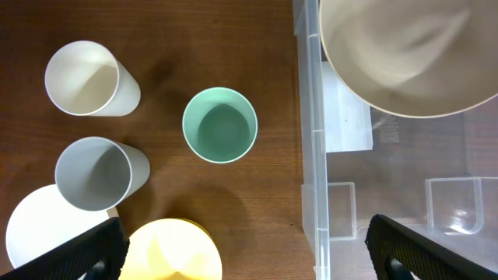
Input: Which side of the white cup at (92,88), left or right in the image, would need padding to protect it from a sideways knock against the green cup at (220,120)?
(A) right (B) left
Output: (A)
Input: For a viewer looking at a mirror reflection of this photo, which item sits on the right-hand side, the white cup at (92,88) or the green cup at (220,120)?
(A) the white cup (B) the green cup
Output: (A)
